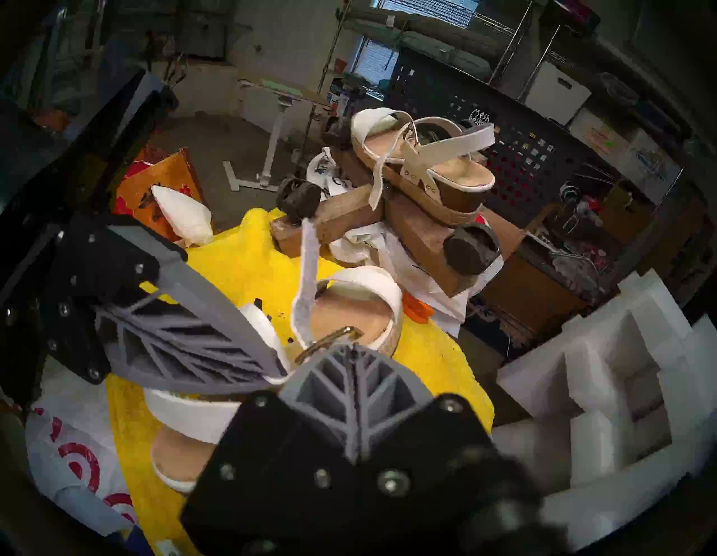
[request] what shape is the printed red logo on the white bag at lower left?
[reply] concentric rings, like a bullseye
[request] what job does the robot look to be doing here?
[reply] handling sandals, likely their straps
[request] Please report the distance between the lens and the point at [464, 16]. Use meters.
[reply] 1.62 metres
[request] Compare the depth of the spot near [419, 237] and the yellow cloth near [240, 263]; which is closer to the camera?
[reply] the yellow cloth
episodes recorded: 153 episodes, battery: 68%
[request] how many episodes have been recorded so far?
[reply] 153 episodes have been recorded.
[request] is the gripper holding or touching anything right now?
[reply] The fingers are at a white sandal's strap and buckle area, and look to be touching or gripping it.
